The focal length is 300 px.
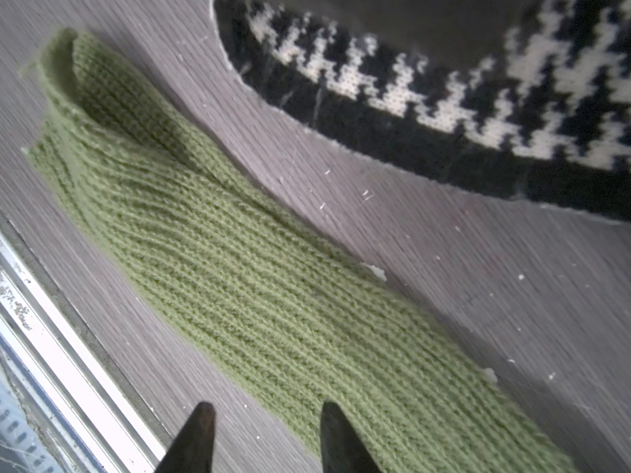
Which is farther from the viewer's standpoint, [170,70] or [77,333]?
[77,333]

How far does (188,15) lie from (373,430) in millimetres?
221

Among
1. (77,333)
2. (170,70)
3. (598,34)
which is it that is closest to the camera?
(598,34)

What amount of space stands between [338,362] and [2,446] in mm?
299

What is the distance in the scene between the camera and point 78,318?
0.190 m

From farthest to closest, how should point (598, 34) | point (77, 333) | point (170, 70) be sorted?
point (77, 333), point (170, 70), point (598, 34)

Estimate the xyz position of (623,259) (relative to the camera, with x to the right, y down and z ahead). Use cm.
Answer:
(12.9, 1.0, 14.5)

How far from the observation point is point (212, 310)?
0.538 ft

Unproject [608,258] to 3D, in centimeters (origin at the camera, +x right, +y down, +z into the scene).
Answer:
(12.4, 0.9, 14.5)

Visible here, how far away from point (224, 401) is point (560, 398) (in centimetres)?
18.0

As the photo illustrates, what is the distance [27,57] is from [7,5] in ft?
0.093

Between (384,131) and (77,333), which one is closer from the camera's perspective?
(384,131)

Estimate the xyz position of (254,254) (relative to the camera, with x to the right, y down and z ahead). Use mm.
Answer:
(-34, 9, 157)

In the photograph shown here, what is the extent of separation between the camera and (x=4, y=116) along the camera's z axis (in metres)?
0.171

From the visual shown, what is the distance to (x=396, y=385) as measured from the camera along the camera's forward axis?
15.5 centimetres

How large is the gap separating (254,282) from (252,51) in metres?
0.102

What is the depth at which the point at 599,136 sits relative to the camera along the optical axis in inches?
4.54

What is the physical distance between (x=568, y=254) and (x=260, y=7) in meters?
0.166

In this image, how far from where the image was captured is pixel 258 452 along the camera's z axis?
187mm

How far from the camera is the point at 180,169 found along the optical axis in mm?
153

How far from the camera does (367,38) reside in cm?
11.4

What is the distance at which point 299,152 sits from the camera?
153mm

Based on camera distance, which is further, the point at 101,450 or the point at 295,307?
the point at 101,450
